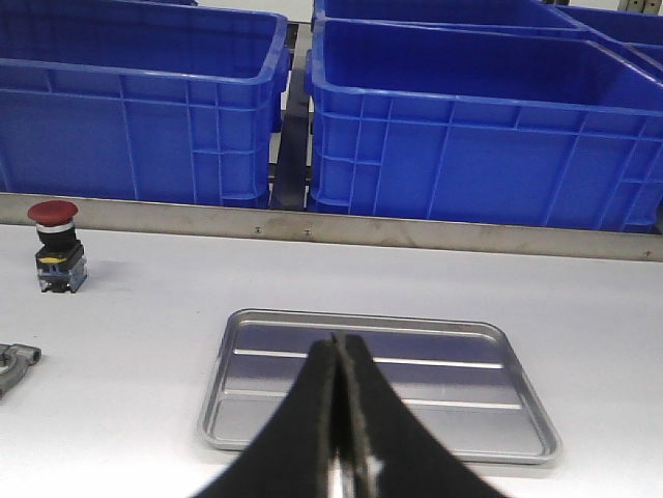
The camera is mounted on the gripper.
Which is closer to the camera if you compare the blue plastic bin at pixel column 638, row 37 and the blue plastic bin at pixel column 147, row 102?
blue plastic bin at pixel column 147, row 102
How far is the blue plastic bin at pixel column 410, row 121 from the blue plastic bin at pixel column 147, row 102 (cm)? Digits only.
26.8
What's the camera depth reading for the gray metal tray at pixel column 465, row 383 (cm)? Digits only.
39.6
